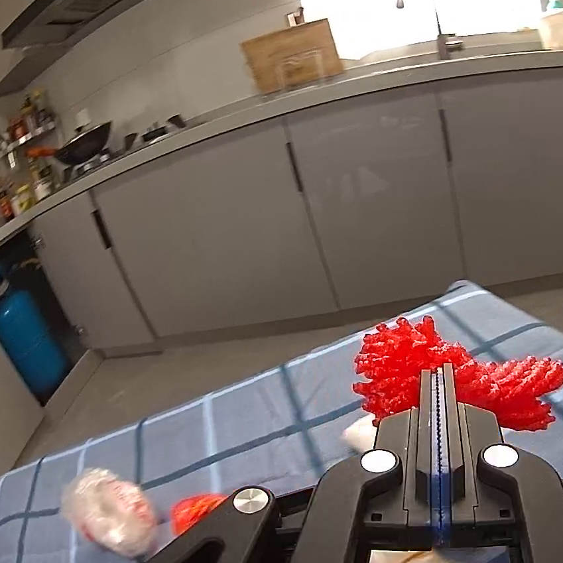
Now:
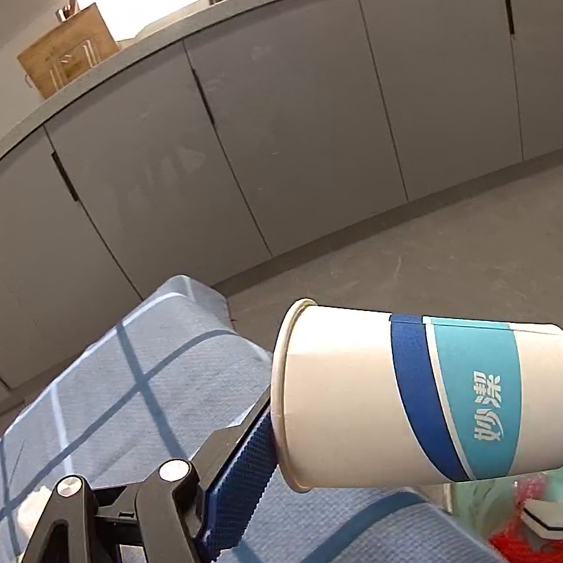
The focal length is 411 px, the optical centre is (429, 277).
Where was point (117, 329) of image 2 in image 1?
[435, 307]
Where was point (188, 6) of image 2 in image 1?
[412, 45]
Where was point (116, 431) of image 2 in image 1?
hidden
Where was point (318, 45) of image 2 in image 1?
[548, 116]
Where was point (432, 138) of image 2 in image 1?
out of view
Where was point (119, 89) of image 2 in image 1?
[368, 107]
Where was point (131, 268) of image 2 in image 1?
[334, 264]
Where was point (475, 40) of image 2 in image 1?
out of view
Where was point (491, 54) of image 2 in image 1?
out of view
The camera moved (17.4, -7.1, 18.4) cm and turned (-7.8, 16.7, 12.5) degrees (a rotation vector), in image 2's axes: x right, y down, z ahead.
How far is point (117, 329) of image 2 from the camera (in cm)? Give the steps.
Same point in image 1: (435, 307)
Lens distortion: too large to triangulate
Depth by eye ≈ 32.4 cm
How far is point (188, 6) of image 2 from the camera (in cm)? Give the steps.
Same point in image 1: (412, 45)
Lens distortion: too large to triangulate
Depth by eye ≈ 100.2 cm
